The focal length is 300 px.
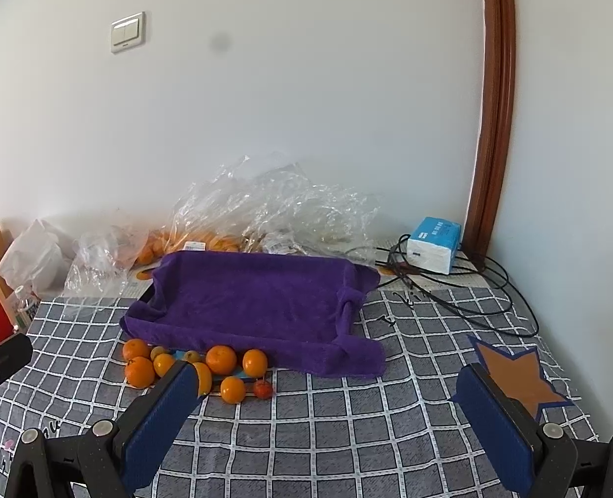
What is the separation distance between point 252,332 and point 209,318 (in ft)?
0.254

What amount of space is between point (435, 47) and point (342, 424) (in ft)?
2.295

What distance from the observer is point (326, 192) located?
56.7 cm

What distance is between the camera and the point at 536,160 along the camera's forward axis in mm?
444

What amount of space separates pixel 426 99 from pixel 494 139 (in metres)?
0.174

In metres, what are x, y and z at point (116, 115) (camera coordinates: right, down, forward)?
(-0.441, -0.316, 0.552)

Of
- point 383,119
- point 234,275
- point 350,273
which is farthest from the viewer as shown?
point 383,119

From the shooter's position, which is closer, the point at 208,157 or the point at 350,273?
the point at 350,273

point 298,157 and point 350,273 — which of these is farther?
point 298,157

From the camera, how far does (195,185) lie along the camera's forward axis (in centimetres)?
58.2

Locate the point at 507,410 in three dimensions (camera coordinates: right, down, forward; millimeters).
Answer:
(58, 46, 65)

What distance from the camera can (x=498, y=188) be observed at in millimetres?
579

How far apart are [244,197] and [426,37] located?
52.1 cm

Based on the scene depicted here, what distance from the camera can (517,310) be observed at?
460 mm

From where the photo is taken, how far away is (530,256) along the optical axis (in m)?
0.483

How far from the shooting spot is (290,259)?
20.85 inches

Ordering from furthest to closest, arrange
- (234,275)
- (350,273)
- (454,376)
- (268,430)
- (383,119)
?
(383,119)
(234,275)
(350,273)
(454,376)
(268,430)

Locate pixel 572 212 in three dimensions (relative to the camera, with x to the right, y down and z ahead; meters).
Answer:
(0.435, -0.075, 0.358)

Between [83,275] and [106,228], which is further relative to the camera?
[106,228]

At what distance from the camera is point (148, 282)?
21.09 inches

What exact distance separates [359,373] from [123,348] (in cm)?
32.3

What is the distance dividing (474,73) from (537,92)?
16.2 cm

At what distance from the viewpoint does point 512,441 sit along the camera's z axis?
0.055 m
